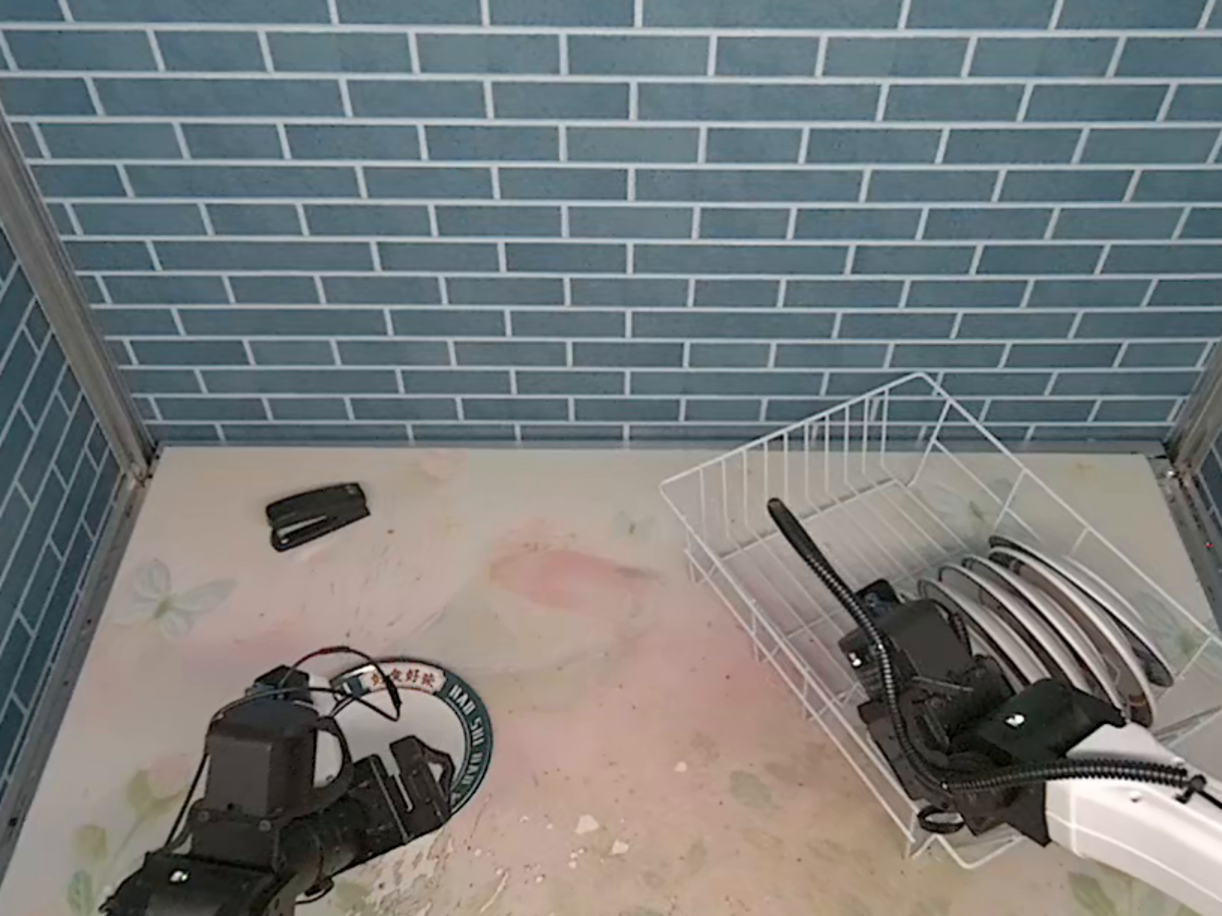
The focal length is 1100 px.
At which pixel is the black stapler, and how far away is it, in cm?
(300, 519), 113.0 cm
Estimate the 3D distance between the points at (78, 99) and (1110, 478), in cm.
109.8
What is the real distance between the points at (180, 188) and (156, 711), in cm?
48.8
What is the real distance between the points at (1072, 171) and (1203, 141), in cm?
11.3
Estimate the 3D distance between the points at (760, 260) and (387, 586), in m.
0.494
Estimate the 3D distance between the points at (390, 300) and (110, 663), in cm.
45.0
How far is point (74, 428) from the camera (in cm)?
115.6
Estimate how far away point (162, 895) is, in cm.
59.0
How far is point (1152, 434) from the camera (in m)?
1.269
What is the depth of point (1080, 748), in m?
0.583
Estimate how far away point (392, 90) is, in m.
0.947
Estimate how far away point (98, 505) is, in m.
1.213
